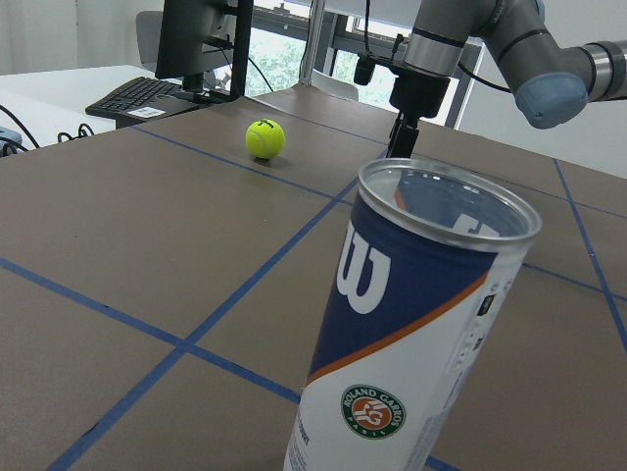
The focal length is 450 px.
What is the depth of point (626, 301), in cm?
60.8
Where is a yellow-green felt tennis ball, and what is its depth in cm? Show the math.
Pixel: (265, 134)
Edge pixels: (265, 119), (265, 158)
Span in pixels = 158 - 119 = 39 px
Real span ≈ 6.6 cm
Distance = focal length · real span / span in pixels = 450 · 6.6 / 39 = 76.2 cm
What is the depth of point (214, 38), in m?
1.204
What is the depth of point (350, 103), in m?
1.372
